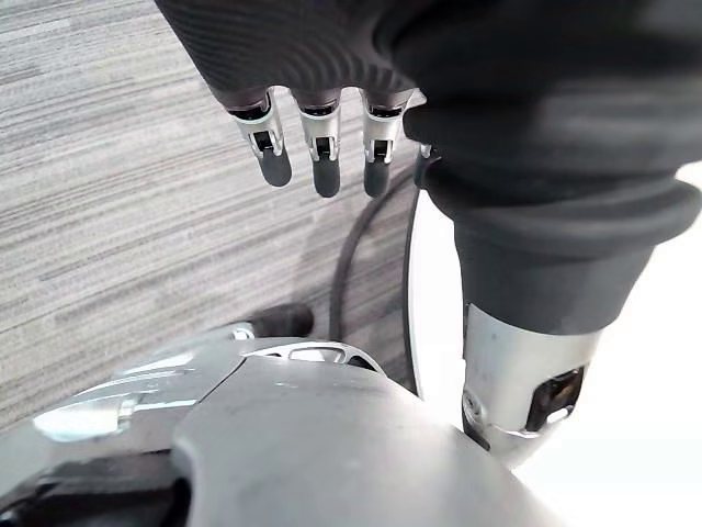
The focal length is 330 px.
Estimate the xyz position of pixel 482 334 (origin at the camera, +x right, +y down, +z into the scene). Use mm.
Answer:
(31, 16, 85)

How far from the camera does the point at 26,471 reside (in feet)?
0.327

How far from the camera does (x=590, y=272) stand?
0.210 feet

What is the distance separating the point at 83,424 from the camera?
0.423 feet

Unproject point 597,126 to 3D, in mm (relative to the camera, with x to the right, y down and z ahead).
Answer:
(33, -21, 46)

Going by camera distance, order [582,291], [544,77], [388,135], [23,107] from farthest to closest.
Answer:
1. [23,107]
2. [388,135]
3. [582,291]
4. [544,77]

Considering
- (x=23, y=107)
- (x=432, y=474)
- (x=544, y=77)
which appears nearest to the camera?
(x=544, y=77)

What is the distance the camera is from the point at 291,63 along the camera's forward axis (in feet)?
0.282

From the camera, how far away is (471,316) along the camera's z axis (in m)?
0.087

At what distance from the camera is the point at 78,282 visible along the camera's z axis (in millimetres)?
515

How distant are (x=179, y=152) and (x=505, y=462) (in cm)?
65.5

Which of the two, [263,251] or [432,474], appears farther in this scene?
[263,251]

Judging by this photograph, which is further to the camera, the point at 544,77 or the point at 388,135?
the point at 388,135

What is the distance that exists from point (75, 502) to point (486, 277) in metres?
0.114

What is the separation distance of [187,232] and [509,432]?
58.4cm

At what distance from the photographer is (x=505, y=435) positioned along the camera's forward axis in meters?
0.100

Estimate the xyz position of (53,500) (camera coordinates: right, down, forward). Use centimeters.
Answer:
(-7.8, 5.7, 8.2)

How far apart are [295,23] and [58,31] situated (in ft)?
2.650

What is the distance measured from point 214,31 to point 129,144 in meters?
0.624

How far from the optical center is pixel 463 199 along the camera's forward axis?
68mm

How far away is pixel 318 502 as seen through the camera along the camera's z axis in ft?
0.242

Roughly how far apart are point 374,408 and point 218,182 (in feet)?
1.864

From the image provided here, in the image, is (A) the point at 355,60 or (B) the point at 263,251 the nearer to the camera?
(A) the point at 355,60
